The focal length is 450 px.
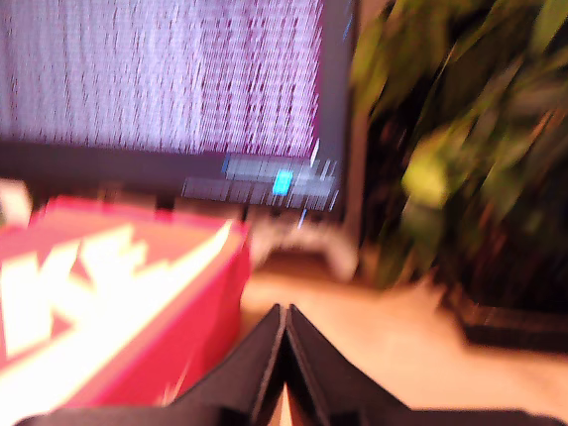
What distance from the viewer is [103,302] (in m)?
0.302

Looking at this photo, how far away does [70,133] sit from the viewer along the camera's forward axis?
523 millimetres

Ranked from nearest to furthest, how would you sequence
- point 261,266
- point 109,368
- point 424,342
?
point 109,368 < point 424,342 < point 261,266

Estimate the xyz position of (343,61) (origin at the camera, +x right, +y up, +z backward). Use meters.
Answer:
(0.056, 0.142, -0.426)

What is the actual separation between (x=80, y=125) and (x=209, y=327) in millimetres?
303

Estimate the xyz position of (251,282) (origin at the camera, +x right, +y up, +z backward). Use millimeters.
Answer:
(-41, -88, -564)

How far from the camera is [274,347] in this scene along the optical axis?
0.334ft

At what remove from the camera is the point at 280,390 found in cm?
11.3

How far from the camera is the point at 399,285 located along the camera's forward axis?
0.562 metres

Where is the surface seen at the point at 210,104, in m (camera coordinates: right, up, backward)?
(-0.076, 0.113, -0.469)

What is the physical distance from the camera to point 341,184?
45.3 cm

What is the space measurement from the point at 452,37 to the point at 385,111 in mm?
100

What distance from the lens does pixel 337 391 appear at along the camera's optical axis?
0.083 m

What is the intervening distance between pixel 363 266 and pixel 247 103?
257 millimetres

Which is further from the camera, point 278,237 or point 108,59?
point 278,237

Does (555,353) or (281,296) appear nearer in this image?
(555,353)

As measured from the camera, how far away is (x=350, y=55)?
424 mm

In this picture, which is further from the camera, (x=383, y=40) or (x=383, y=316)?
(x=383, y=316)

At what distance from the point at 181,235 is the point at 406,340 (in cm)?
24.6

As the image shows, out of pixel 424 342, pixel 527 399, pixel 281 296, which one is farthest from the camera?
pixel 281 296

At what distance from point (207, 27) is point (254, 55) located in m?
0.055

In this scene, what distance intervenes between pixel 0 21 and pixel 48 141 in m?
0.141

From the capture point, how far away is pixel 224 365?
9.3 centimetres
